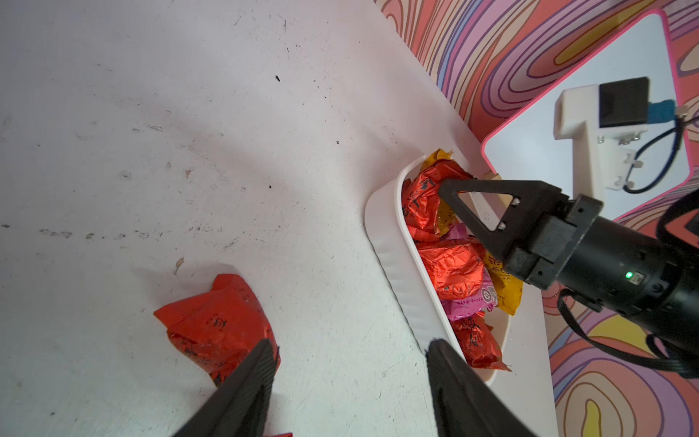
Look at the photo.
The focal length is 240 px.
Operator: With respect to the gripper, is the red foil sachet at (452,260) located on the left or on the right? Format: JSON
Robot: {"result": "right"}
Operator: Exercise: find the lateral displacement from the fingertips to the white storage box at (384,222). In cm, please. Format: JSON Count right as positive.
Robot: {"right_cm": 3.6}
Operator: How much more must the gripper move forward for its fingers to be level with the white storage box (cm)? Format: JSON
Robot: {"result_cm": 16.7}
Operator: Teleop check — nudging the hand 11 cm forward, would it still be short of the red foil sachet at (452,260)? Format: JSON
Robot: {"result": true}
